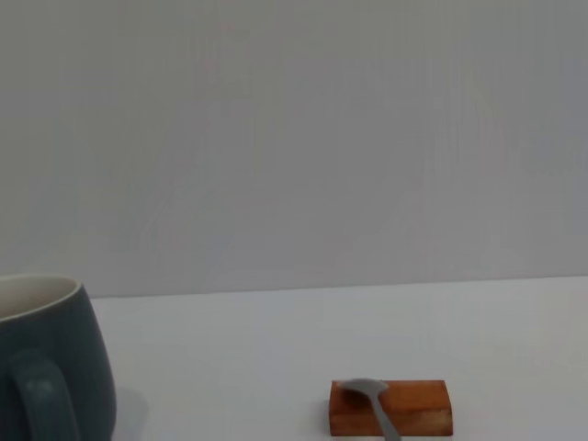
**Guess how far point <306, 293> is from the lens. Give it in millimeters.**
502

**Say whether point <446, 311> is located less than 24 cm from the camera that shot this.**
no

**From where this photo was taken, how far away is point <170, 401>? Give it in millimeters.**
331

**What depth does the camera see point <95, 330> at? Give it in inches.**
10.7

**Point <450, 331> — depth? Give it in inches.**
15.8

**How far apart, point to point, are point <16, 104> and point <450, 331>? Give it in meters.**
0.402

